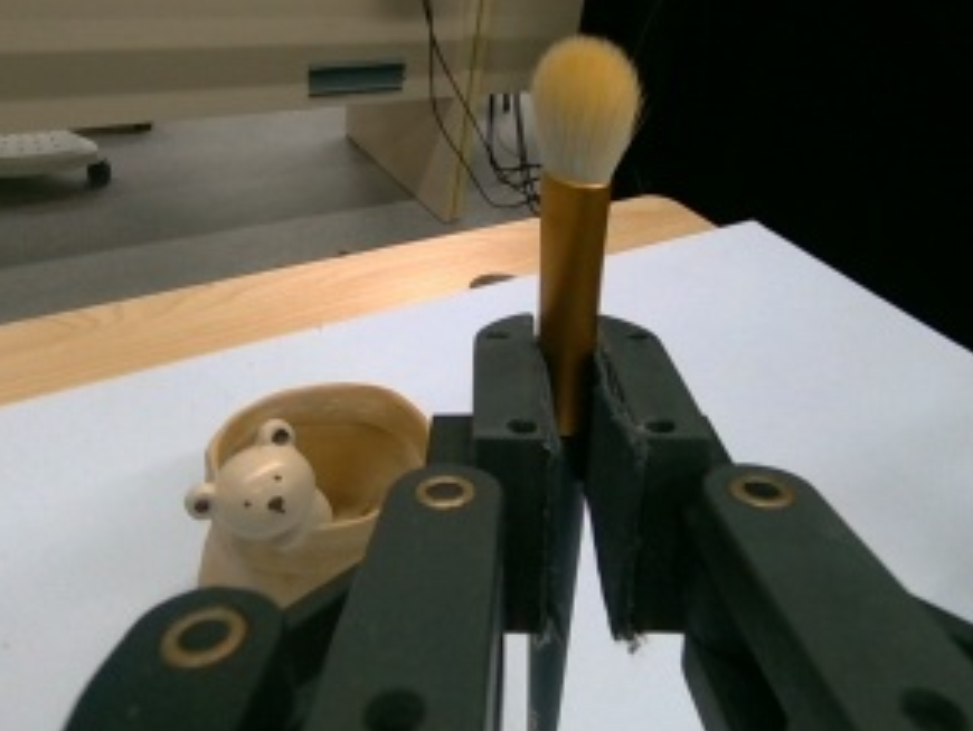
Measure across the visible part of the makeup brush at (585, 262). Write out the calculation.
True size ≈ 5.0 cm
Endpoints: (585, 35), (585, 410)
Size in pixels = 410 - 35 = 375 px
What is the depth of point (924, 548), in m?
0.35
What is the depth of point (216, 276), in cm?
152.5
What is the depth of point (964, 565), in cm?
34.5
